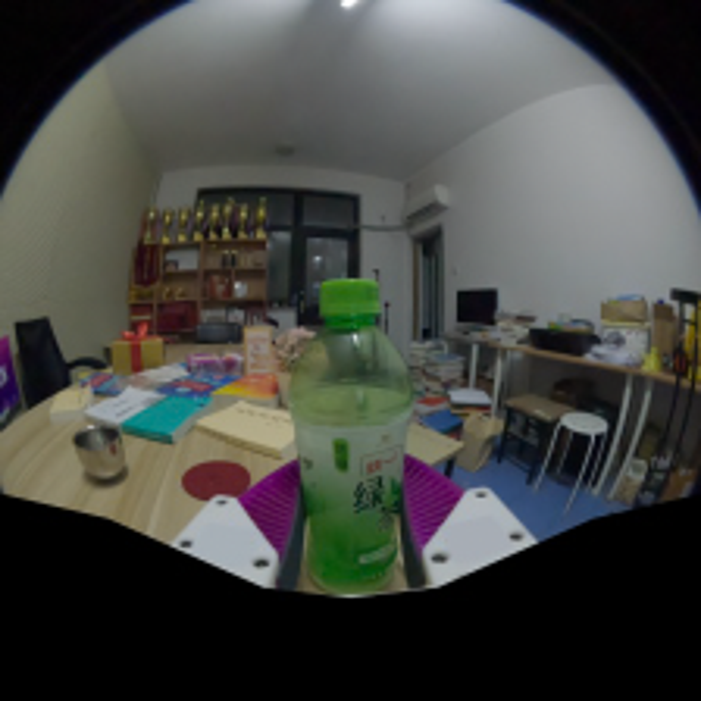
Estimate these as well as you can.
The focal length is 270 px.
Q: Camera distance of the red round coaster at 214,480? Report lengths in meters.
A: 0.26
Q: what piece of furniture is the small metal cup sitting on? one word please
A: table
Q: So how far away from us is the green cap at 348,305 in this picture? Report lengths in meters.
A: 0.10
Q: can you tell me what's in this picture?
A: a gripper holds a green plastic drink bottle over a wooden table with a metal cup, a red round mat and books on it, in a cluttered room with a shelf of trophies at the back.
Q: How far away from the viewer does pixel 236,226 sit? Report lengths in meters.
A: 2.90
